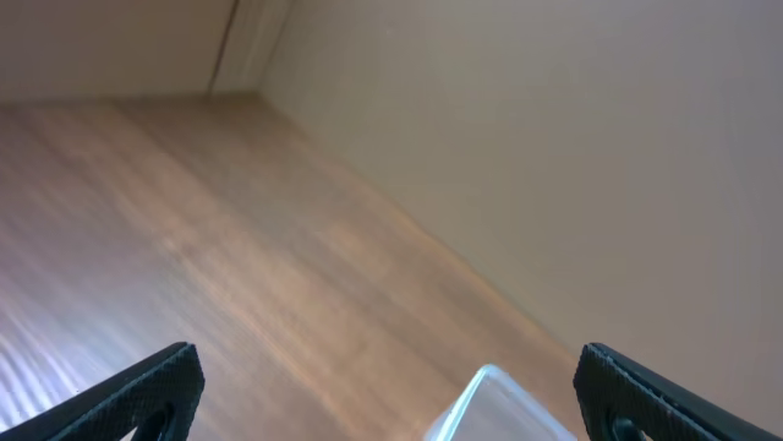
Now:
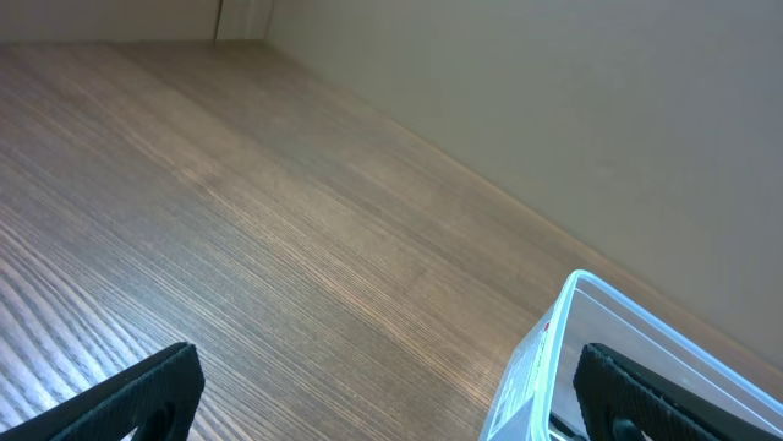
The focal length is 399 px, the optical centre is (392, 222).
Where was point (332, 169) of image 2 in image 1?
[299, 237]
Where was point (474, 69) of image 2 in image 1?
[441, 150]
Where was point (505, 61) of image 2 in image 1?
[469, 149]
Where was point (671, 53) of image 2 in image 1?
[605, 166]
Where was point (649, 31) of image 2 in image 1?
[589, 145]
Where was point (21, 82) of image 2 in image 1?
[29, 146]
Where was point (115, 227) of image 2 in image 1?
[97, 297]
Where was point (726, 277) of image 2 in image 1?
[642, 362]
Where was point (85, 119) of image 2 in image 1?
[81, 184]
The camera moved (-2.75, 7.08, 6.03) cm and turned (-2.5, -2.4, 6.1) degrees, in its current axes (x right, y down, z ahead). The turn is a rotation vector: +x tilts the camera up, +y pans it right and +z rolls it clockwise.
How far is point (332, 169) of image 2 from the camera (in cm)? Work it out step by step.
In image 1: (299, 237)
Lens distortion: small
With the camera's turn undone = (299, 237) rotated by (2.5, 2.4, -6.1) degrees = (318, 228)
Parallax in y = 228 - 169 = 59 px
Pixels from centre = 228 - 222 = 6 px
Depth = (focal length * move down - pixels from centre * move ahead) / parallax = (399 * 7.08 - 6 * 6.03) / 59 = (2824.92 - 36.18) / 59 = 2788.74 / 59 = 47.3 cm
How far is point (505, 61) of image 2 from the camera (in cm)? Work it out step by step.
In image 1: (469, 149)
Lens distortion: small
With the camera's turn undone = (469, 149) rotated by (2.5, 2.4, -6.1) degrees = (478, 121)
Parallax in y = 121 - 61 = 60 px
Pixels from centre = 121 - 222 = -101 px
Depth = (focal length * move down - pixels from centre * move ahead) / parallax = (399 * 7.08 - (-101) * 6.03) / 60 = (2824.92 - (-609.03)) / 60 = 3433.95 / 60 = 57.2 cm
